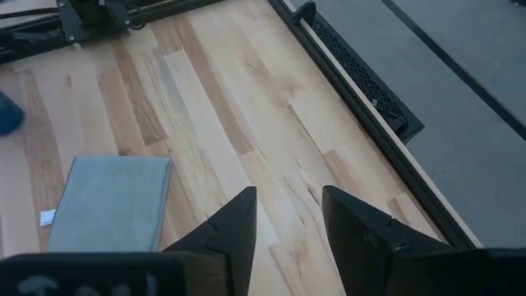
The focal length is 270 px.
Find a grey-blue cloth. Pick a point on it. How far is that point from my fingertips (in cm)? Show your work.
Where the fingertips would meet: pixel (289, 194), depth ≈ 10.9 cm
Grey-blue cloth: pixel (110, 210), depth ≈ 38.6 cm
Forward = object depth − fingertip depth = 38.6 − 10.9 = 27.7 cm
Right of the fingertips ≈ -23.4 cm
Down from the fingertips ≈ 7.0 cm
Straight-line distance = √(forward² + right² + down²) = √(27.7² + (-23.4)² + 7.0²) = 36.9 cm
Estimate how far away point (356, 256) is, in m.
0.075
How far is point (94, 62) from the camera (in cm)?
52.3
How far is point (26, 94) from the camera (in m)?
0.484
